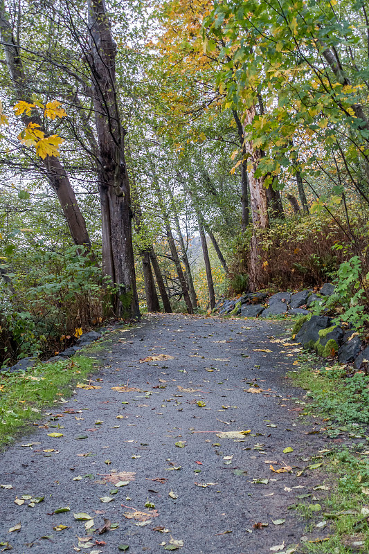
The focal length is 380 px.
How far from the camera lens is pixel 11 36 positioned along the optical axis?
799 cm

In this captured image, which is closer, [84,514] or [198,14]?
[84,514]

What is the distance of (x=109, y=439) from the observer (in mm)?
3119

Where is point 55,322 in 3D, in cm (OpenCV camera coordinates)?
(-231, 81, 686)

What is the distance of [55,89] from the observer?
8242 mm

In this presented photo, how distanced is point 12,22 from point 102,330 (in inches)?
277

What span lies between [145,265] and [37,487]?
14473mm

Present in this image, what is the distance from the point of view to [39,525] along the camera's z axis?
1.98m

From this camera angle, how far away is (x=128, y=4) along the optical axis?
26.2 ft

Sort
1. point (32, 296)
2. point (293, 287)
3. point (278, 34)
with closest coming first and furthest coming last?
point (278, 34)
point (32, 296)
point (293, 287)

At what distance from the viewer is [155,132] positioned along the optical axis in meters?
14.9

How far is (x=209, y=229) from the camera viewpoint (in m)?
18.9

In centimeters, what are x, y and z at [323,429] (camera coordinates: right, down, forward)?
(116, 127, 319)

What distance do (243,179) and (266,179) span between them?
10625 millimetres

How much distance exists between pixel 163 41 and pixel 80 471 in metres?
12.0

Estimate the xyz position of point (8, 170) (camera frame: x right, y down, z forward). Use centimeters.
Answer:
(-393, -239, 855)

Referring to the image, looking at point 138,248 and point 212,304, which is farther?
point 212,304

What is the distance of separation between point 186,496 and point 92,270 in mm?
5274

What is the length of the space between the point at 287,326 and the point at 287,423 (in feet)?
14.6

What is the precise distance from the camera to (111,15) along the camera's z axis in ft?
24.3

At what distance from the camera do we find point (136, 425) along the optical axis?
11.2ft

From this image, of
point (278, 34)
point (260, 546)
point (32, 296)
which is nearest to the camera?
point (260, 546)
